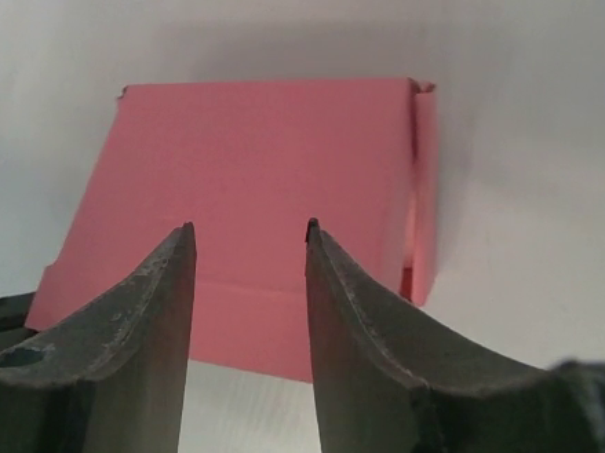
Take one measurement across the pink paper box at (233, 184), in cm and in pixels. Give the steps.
Actual size: about 10.1 cm
Endpoints: (230, 365), (236, 83)
Size in the image = sqrt((236 - 230)^2 + (365 - 83)^2) = 282 px
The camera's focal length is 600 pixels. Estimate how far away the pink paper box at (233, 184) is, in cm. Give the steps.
Distance from the camera = focal length * actual size / size in the image = 600 * 10.1 / 282 = 21.5 cm
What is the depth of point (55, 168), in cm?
32.6
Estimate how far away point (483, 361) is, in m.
0.071
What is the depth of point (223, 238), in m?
0.195
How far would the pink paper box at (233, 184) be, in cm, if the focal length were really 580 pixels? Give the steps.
Distance from the camera = focal length * actual size / size in the image = 580 * 10.1 / 282 = 20.8 cm
